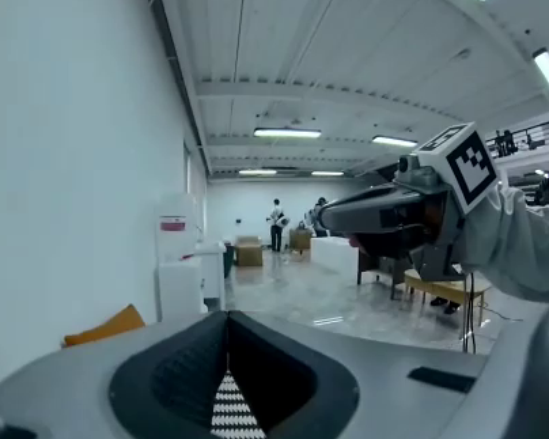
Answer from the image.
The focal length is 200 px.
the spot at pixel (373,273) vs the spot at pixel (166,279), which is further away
spot at pixel (373,273)
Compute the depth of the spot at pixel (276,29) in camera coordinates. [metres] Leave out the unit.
1.41
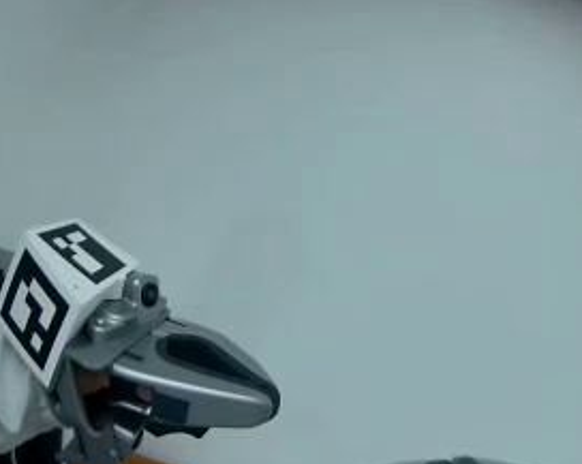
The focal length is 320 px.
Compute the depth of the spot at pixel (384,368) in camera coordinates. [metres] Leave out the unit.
0.70
